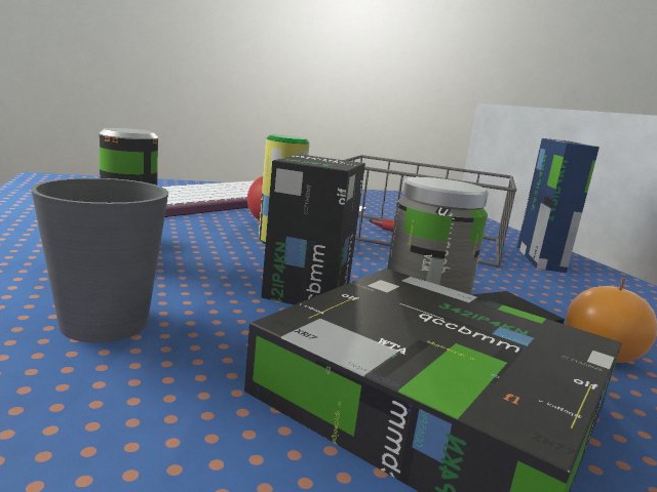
| nearest to cam (the box seen at (x=310, y=227)|the cup seen at (x=101, y=253)) | The cup |
| distance between the box seen at (x=310, y=227) and the surface at (x=65, y=322) | 20 cm |
| nearer item, the surface at (x=131, y=160) vs the surface at (x=591, y=350) | The surface at (x=591, y=350) |
| Distance (the cup seen at (x=101, y=253), the surface at (x=348, y=431)) | 19 cm |
| distance from camera to the surface at (x=554, y=197) | 64 cm |
| which farther the surface at (x=65, y=322) vs the surface at (x=348, y=431) | The surface at (x=65, y=322) |
| the surface at (x=518, y=388) z distance from camera | 27 cm |
| the surface at (x=563, y=265) observed depth | 66 cm |
